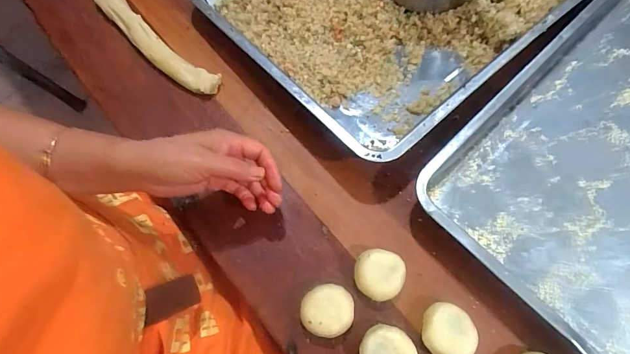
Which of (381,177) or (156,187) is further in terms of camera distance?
(381,177)

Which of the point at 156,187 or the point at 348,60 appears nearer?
the point at 156,187

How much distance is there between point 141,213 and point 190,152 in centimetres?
17.5

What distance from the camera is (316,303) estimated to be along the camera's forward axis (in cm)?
38.3

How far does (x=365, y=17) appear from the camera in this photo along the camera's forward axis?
0.518m

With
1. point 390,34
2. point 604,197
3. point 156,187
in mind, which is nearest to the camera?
point 156,187

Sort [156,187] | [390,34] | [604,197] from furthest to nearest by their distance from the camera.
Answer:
[390,34] → [604,197] → [156,187]

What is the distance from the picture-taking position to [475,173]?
17.48 inches

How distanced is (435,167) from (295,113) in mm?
197

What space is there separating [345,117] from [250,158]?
5.56 inches

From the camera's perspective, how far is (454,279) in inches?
16.30

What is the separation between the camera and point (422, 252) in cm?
42.8

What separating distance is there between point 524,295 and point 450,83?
10.65 inches

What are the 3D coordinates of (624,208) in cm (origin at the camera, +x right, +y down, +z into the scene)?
(36.8, 3.7, 42.0)

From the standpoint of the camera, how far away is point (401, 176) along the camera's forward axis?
452mm

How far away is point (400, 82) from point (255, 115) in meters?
0.198

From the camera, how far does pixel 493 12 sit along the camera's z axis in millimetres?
485

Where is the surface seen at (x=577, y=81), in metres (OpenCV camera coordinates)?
(0.360, -0.131, 0.487)

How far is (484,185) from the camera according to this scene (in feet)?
1.447

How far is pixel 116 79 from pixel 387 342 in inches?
18.67

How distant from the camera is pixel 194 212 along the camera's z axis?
44.8 cm

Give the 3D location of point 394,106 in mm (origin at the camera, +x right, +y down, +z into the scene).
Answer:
(103, -92, 476)

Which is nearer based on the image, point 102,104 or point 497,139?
point 497,139
